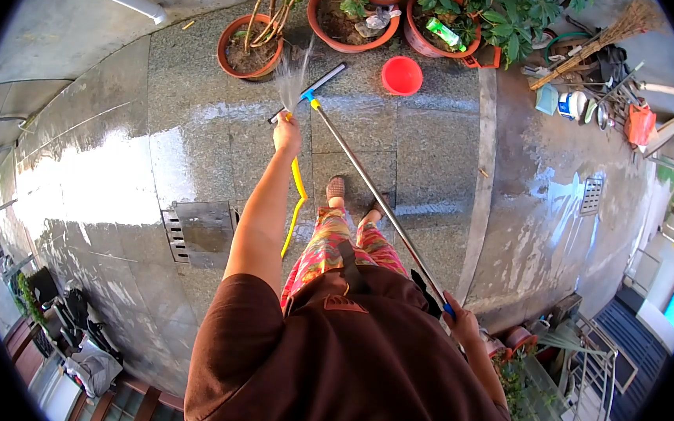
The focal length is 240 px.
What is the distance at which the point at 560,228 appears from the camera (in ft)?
5.132

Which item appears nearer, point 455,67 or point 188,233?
point 455,67

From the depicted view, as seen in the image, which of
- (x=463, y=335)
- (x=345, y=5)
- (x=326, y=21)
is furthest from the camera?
(x=326, y=21)

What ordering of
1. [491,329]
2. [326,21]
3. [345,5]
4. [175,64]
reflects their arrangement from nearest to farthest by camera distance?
[345,5], [326,21], [175,64], [491,329]

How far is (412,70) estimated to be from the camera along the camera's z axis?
3.120ft

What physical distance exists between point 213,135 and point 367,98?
0.854 metres

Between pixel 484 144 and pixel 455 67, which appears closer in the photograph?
pixel 455 67

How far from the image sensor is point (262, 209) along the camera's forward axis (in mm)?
387

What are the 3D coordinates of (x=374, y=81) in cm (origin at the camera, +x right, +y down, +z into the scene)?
(19.0, -65.3, 109.9)

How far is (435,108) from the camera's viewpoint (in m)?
1.154

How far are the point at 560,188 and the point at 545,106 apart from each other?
76.8 cm

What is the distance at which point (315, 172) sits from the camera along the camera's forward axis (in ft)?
4.104

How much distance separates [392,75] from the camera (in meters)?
0.968

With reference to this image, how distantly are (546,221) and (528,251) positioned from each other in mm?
320

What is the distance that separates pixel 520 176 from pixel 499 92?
631 millimetres

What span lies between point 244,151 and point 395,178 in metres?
0.828

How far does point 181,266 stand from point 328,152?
4.077ft

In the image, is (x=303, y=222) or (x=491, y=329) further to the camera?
(x=491, y=329)

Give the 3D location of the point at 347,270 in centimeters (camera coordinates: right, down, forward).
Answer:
(2.0, 11.5, 45.2)

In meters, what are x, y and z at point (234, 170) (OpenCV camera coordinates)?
(-0.565, -0.213, 1.235)

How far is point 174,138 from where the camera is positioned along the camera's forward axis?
44.06 inches

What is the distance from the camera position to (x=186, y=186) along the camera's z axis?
122.4 cm

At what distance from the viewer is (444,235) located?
1.415 meters
